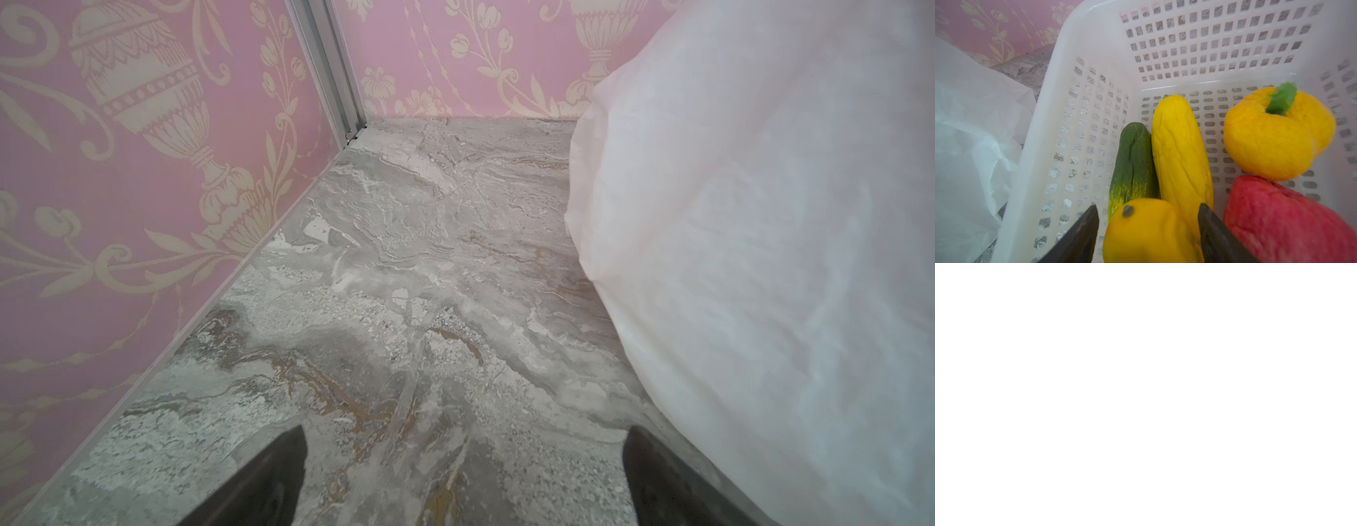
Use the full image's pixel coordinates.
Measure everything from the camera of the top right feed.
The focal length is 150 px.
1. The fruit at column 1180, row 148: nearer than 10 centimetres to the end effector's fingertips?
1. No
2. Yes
2
